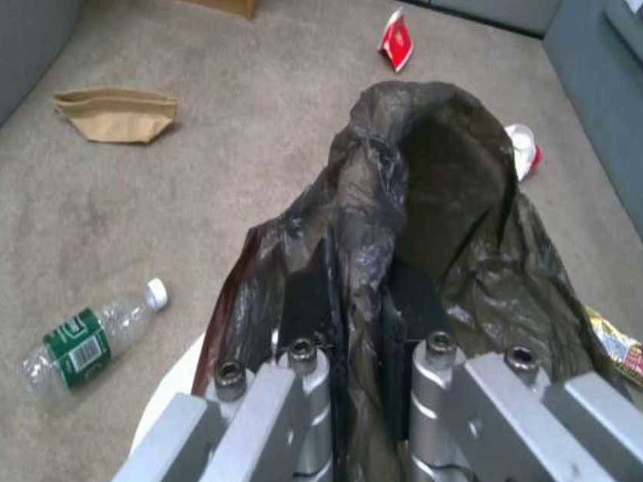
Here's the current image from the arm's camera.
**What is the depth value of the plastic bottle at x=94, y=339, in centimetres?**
About 46.3 cm

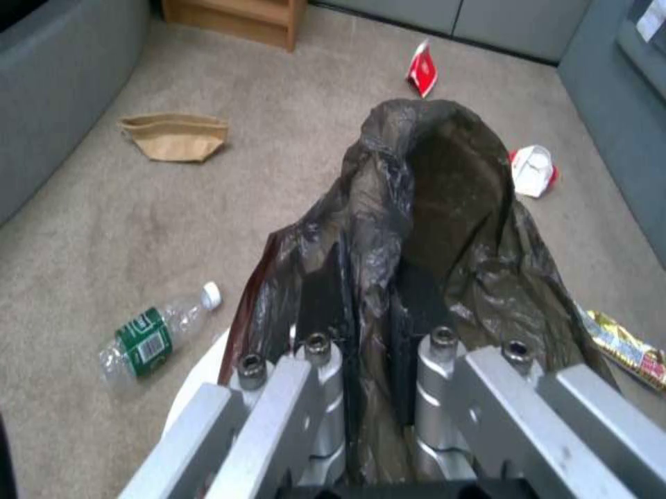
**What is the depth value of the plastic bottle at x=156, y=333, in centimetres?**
About 48.1 cm

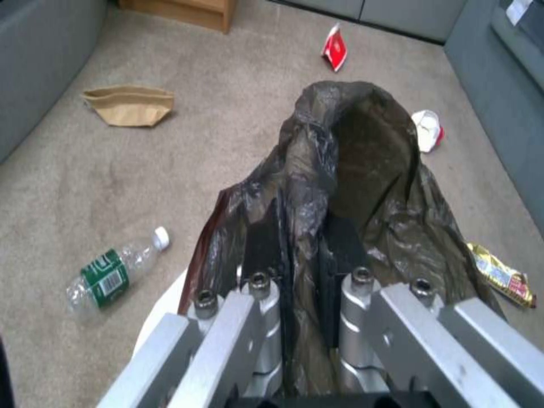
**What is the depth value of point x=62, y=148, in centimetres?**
About 64.9 cm

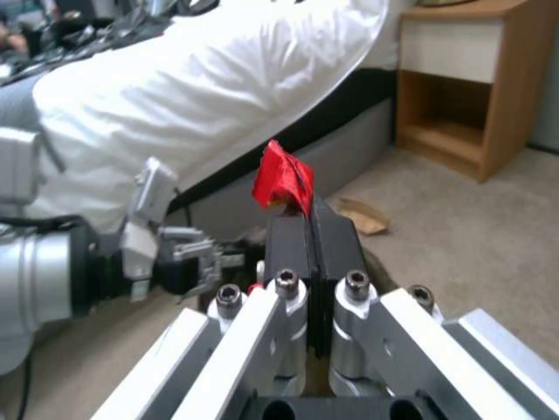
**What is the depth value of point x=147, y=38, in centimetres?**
About 77.7 cm

